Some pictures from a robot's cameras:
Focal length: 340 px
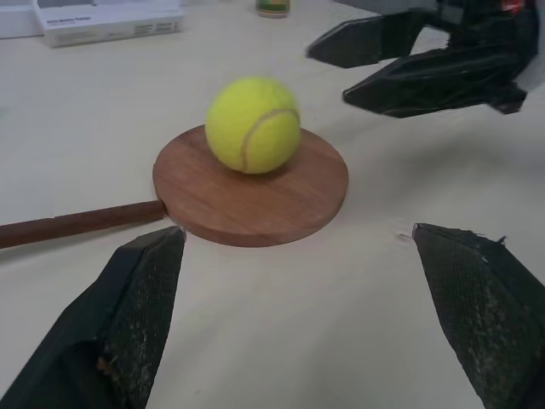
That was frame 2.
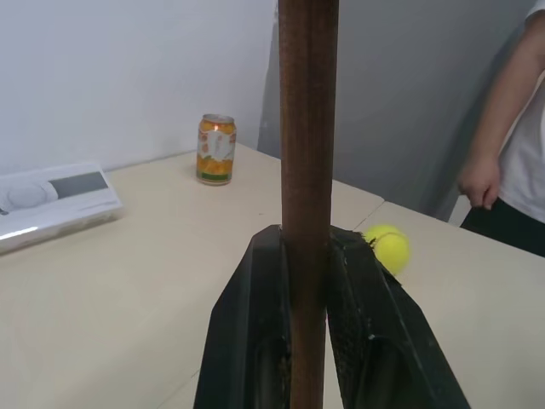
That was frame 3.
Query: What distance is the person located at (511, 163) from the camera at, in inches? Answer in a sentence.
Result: The person located at (511, 163) sits about 29.9 in away.
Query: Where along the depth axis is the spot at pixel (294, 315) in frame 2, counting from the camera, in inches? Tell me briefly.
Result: 6.7 in or so.
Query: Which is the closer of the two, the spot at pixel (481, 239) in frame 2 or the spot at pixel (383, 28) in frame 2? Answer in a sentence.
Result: It's the spot at pixel (481, 239) in frame 2.
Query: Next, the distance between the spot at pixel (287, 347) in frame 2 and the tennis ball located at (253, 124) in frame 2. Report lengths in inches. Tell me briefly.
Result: roughly 5.0 in
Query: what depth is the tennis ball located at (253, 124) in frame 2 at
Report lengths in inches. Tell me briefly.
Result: Around 8.2 in.
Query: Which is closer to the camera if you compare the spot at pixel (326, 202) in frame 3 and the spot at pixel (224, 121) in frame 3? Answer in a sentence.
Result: The spot at pixel (326, 202) in frame 3 is nearer.
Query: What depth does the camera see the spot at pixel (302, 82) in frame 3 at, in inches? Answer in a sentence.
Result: It's about 2.8 in away.
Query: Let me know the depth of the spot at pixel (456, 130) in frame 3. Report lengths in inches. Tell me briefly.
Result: Approximately 32.0 in.
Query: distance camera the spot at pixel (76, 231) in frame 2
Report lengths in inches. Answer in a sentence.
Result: Its depth is about 7.5 in.
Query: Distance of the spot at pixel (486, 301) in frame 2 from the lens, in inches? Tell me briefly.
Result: Somewhere near 2.7 in.
